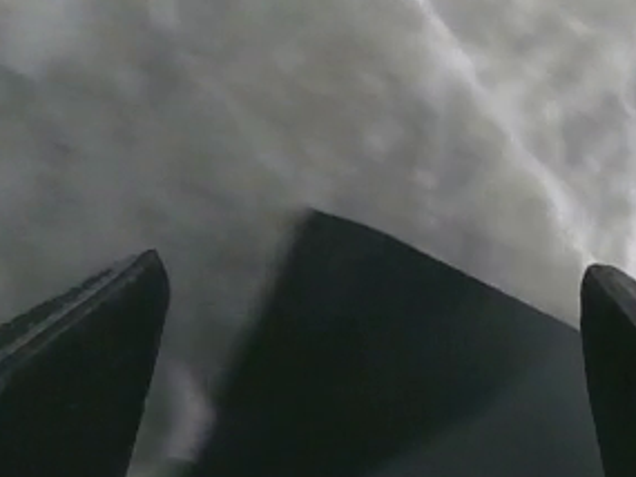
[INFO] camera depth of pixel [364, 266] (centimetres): 18
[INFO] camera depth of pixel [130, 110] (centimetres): 15
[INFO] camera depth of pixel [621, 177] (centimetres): 20
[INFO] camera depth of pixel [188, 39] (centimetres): 15
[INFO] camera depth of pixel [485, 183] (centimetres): 19
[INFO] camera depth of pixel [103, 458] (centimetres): 13
